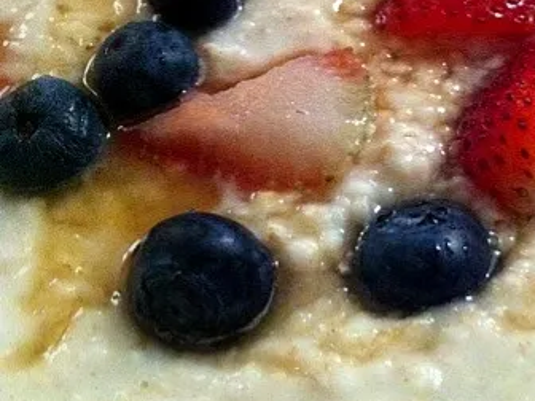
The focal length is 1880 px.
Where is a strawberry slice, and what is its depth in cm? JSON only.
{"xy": [271, 126], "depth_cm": 21.6}
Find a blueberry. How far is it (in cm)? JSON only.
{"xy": [199, 280], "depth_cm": 19.8}
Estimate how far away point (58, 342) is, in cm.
20.3
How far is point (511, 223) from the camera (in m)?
0.213
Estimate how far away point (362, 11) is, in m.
0.238
